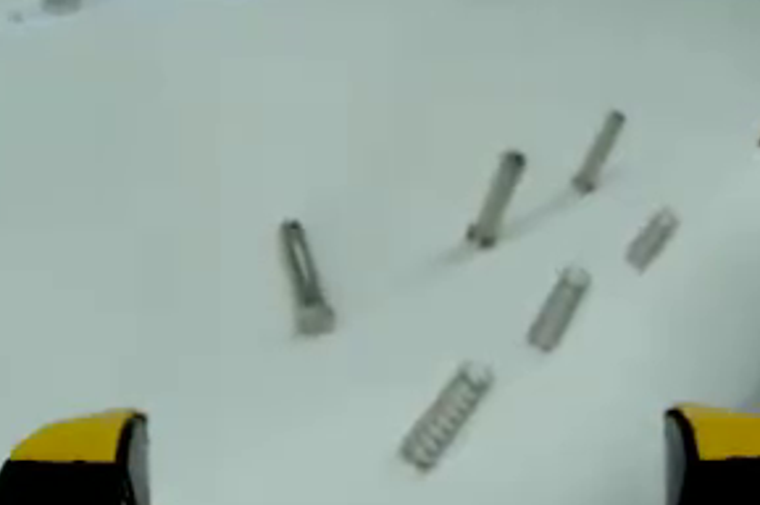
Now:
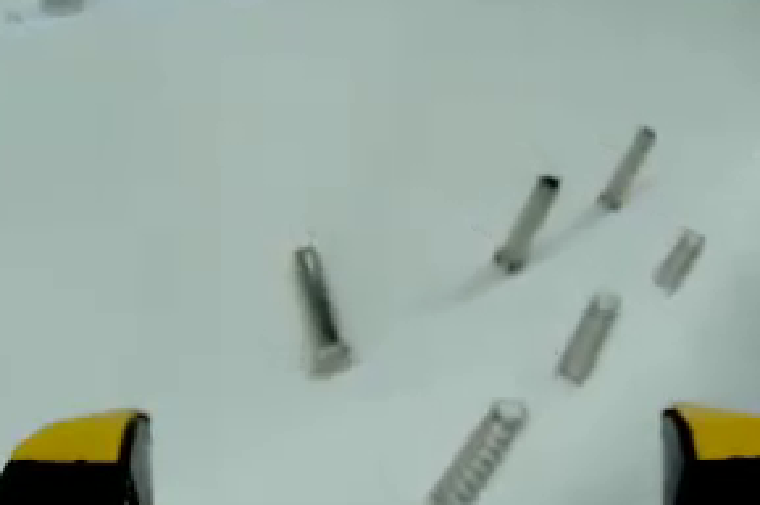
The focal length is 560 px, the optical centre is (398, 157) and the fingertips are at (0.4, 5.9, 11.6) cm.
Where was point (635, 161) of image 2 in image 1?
[606, 144]
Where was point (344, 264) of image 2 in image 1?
[328, 237]
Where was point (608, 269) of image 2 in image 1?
[580, 246]
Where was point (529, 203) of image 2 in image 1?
[497, 179]
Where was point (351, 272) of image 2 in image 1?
[334, 244]
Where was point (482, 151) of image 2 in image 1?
[459, 137]
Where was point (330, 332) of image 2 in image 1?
[313, 297]
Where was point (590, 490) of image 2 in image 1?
[557, 453]
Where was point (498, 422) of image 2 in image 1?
[465, 383]
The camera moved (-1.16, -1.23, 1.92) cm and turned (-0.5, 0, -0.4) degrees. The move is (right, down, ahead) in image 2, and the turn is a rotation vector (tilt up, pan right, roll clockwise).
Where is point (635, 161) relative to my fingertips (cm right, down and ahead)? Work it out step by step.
In image 1: (606, 144)
Lens distortion: too large to triangulate
Depth: about 31.5 cm
Right of the camera: about 14.2 cm
Down from the camera: about 0.2 cm
From the fingertips = (right, down, depth) - fingertips = (14.2, 0.2, 31.5) - (0.4, 5.9, 11.6) = (13.8, -5.7, 19.9) cm
Would the fingertips close on that exact spot? no
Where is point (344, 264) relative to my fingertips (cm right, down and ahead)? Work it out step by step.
In image 1: (328, 237)
Lens distortion: small
Without the rotation = (328, 237) rotated by (0.5, 0, 0.4) degrees = (328, 232)
Parallax in y = 232 - 264 = -32 px
Pixels from centre = 232 - 157 = 75 px
Depth = (focal length * move down - pixels from centre * move ahead) / parallax = (560 * (-1.23) - 75 * 1.92) / (-32) = (-688.8 - 144) / (-32) = -832.8 / (-32) = 26.0 cm
Right of the camera = (x - centre x) * depth / focal length = (344 - 398) * 26.0 / 560 = -2.5 cm
Down from the camera = (y - centre y) * depth / focal length = (264 - 157) * 26.0 / 560 = 5.0 cm
From the fingertips = (right, down, depth) - fingertips = (-2.5, 5.0, 26.0) - (0.4, 5.9, 11.6) = (-2.9, -0.9, 14.4) cm
Would the fingertips close on that exact spot? no
